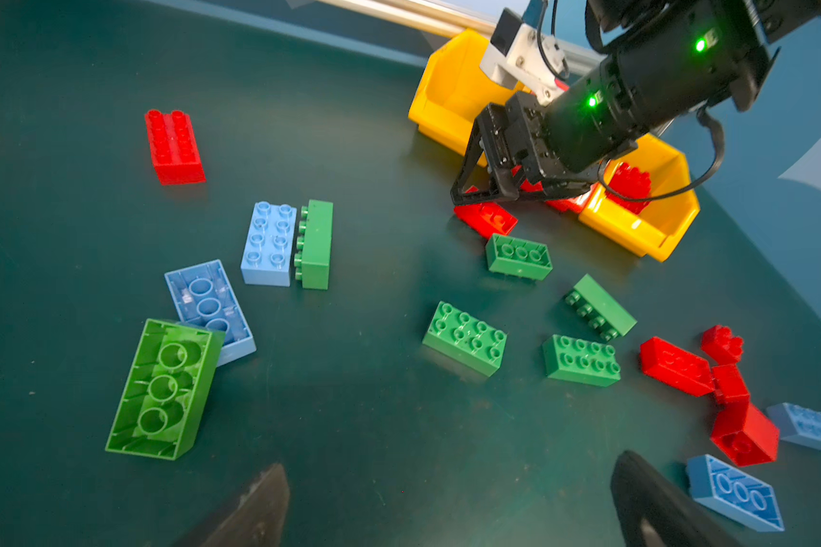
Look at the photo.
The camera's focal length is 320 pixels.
How far past the fingertips, in the pointing direction, is the blue brick at <199, 284>?

131 mm

Sideways move to line up with the green brick at <160, 408>, please.

Left by 146 mm

The green lego at <515, 256> left of the gripper? Reply YES or NO.

NO

Along the gripper's axis, how far is the green brick at <160, 408> ahead of the jaws?

65 mm

distance from camera to the green lego at <515, 256>?

327 mm

Does the end effector need a leftward or rightward shift to align with the blue brick at <199, 284>?

Left

